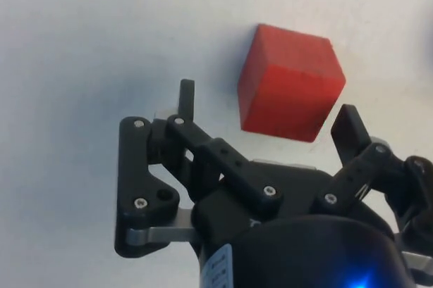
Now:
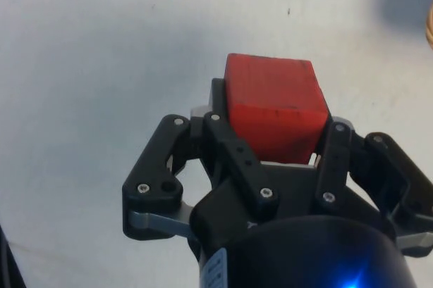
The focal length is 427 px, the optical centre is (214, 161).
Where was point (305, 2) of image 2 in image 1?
[352, 40]
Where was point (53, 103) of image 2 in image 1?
[46, 142]
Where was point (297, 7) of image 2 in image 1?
[342, 46]
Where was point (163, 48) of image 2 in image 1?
hidden
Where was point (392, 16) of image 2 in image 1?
out of view
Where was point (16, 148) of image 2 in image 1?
[0, 189]
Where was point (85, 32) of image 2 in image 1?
[87, 67]
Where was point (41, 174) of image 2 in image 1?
[29, 218]
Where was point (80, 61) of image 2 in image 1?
[80, 98]
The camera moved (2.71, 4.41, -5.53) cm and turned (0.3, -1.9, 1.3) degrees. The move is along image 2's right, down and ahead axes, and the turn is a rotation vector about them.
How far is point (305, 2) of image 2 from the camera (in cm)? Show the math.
Same point in image 1: (352, 40)
Lens distortion: small
With the camera's turn undone = (352, 40) rotated by (-0.3, 1.9, -1.3) degrees = (365, 38)
Disparity in x = 365 − 305 = 60 px
Pixels from centre = 365 − 214 = 151 px
Depth = (focal length × move right − pixels from centre × move ahead) ÷ disparity = (427 × 2.71 − 151 × (-5.53)) ÷ 60 = (1157.17 − (-835.03)) ÷ 60 = 1992.2 ÷ 60 = 33.2 cm
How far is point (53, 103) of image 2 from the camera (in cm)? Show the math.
Same point in image 1: (46, 142)
Lens distortion: small
With the camera's turn undone = (46, 142) rotated by (-0.3, 1.9, -1.3) degrees = (62, 148)
Disparity in y = 148 − 103 = 45 px
Pixels from centre = 148 − 161 = -13 px
Depth = (focal length × move down − pixels from centre × move ahead) ÷ disparity = (427 × 4.41 − (-13) × (-5.53)) ÷ 45 = (1883.07 − 71.89) ÷ 45 = 1811.18 ÷ 45 = 40.2 cm
